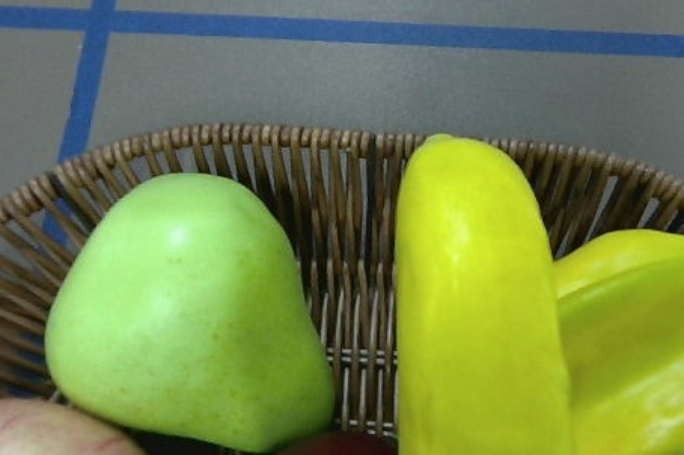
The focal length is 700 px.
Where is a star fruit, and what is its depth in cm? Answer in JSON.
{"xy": [666, 351], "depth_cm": 17.2}
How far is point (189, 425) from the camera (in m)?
0.184
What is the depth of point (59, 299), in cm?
18.6
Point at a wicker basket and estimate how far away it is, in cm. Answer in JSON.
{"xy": [305, 158], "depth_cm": 23.2}
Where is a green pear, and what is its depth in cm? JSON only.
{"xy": [184, 308], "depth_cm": 17.6}
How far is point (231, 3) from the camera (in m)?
0.289
